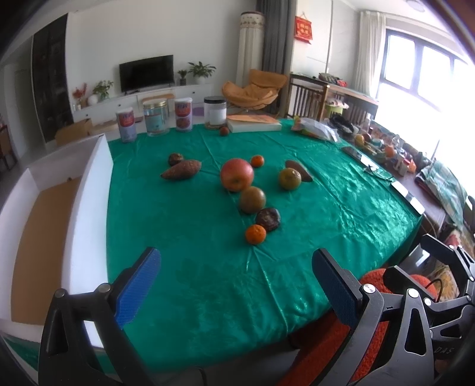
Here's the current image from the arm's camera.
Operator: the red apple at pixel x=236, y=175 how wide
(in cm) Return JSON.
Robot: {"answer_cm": 6.6}
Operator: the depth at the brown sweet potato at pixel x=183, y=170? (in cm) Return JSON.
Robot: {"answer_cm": 38.5}
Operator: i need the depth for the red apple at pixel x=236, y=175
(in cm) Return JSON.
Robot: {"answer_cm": 34.6}
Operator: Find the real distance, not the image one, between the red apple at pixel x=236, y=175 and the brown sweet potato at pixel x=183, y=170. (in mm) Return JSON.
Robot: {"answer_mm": 122}
